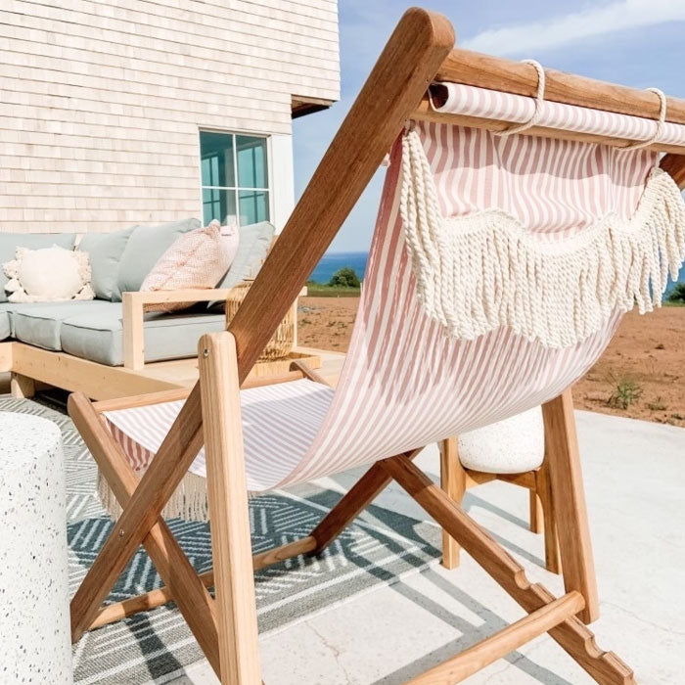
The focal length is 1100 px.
The camera sees the striped sling fabric at a depth of 6.0 feet.
The camera sees the sofa seat cushion at pixel (156, 334) at a depth of 12.1 feet.
The wooden dowel rod at pixel (205, 578) has a depth from the camera of 7.6 feet.
